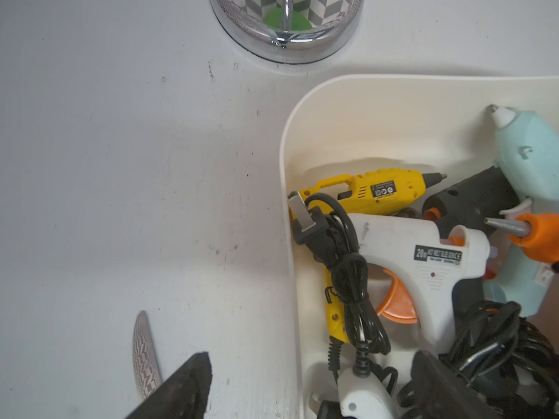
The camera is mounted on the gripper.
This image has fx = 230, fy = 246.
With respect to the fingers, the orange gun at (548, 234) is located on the right.
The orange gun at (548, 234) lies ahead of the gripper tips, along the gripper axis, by 2.6 inches.
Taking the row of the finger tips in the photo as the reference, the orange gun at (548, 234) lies above it.
